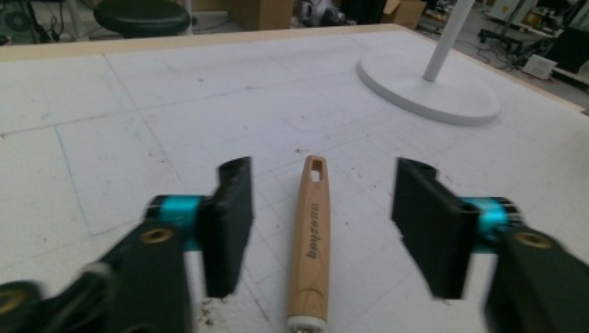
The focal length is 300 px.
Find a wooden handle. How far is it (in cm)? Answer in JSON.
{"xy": [310, 268], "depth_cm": 17.0}
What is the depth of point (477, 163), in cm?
31.6
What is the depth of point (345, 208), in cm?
23.5
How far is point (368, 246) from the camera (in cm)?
21.2
